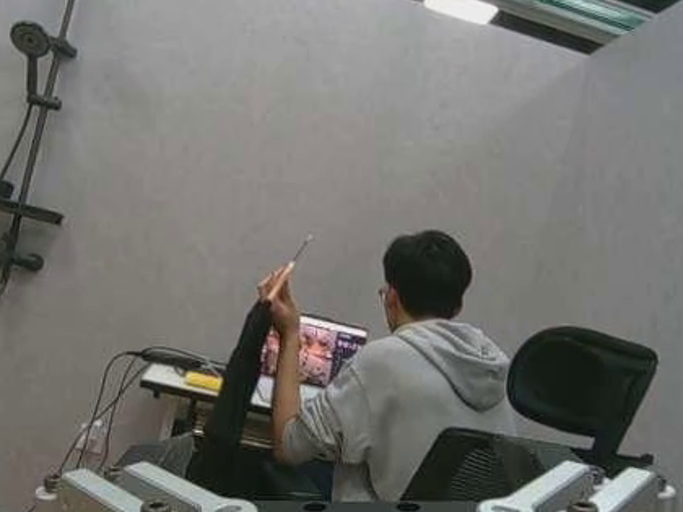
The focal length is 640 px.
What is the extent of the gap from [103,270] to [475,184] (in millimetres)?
1363

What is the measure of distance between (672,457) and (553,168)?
1.232m

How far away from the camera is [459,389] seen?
1.221 m

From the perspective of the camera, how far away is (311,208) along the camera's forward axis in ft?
7.491

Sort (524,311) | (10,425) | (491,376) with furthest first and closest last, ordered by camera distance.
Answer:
(524,311) → (10,425) → (491,376)

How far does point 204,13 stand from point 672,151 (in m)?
1.549

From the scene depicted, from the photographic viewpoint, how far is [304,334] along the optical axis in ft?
6.835

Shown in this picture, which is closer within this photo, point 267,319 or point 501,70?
point 267,319

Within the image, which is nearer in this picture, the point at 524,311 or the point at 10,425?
the point at 10,425

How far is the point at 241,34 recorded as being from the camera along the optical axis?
2.254 m

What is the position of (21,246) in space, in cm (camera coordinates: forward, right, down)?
(212.6, -108.7, -3.3)

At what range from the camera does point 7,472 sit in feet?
6.902

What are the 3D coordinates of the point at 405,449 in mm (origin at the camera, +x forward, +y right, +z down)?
(1170, 120, 361)

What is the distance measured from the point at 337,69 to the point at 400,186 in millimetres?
470

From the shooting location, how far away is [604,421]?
0.942 m

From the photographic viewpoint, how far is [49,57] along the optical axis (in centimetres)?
213.3

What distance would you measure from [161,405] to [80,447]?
314mm

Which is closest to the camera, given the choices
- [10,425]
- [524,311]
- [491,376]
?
[491,376]

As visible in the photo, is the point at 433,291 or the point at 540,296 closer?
the point at 433,291

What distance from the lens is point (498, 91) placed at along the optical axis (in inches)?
94.32

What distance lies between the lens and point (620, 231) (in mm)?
1936

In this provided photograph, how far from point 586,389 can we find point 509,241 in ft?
4.873

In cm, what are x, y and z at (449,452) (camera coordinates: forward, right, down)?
(96.6, 16.6, 30.3)
